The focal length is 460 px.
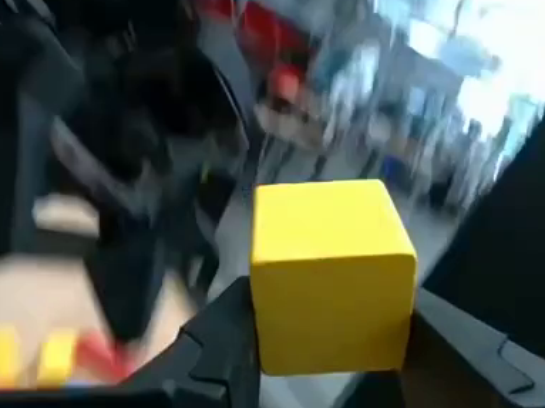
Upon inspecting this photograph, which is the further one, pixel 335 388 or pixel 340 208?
pixel 335 388

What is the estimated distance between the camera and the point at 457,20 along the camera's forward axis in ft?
14.617

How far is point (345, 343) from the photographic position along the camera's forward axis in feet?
0.304

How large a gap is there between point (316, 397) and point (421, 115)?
3.430 m

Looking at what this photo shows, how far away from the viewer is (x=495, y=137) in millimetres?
4594

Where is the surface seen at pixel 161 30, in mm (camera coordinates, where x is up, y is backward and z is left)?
(90, -243, 57)

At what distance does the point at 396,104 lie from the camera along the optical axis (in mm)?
4705

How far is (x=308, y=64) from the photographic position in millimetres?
4700

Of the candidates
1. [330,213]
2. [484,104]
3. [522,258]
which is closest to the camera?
[330,213]

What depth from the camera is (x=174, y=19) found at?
243mm

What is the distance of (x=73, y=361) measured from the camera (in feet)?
1.672

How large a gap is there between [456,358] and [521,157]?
1.551m

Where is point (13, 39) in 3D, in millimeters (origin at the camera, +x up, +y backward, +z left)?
(53, -153, 84)

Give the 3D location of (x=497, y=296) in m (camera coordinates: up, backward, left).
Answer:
(-0.275, -1.332, -0.669)

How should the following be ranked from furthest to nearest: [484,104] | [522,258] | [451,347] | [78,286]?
[484,104], [522,258], [78,286], [451,347]

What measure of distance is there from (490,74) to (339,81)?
151.6 centimetres

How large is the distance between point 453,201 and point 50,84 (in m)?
5.046

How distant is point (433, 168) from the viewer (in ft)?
15.715

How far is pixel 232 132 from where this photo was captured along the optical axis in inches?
9.20

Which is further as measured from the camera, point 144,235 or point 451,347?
point 144,235

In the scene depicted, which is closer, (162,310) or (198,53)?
(198,53)

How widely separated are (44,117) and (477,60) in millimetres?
5032

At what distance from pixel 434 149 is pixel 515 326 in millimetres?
3751
